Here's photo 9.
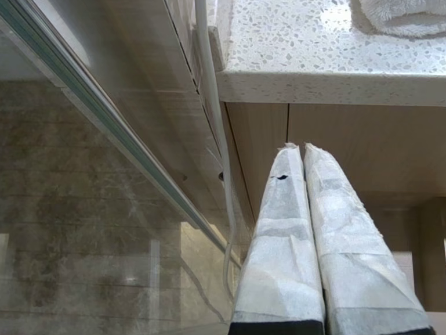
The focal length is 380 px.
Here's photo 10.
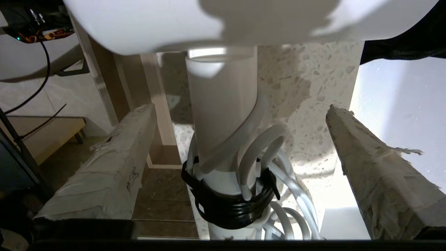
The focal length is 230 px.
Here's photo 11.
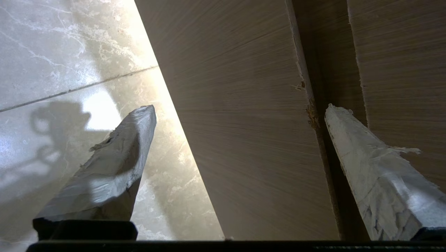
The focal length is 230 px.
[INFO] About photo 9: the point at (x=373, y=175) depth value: 494 mm.
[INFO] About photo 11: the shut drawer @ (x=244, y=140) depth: 218 mm.
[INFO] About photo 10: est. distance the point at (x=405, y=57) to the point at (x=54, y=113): 1374 mm.
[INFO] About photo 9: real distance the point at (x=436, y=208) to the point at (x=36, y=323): 989 mm.
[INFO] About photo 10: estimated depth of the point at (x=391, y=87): 279 mm.
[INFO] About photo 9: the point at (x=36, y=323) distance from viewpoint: 1008 mm.
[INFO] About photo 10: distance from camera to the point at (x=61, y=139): 998 mm.
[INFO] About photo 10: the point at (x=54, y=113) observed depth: 1118 mm.
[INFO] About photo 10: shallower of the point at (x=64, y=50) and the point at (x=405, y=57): The point at (x=405, y=57).
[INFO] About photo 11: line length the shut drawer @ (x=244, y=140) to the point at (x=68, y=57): 440 mm.
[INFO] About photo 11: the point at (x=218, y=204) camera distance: 361 mm.
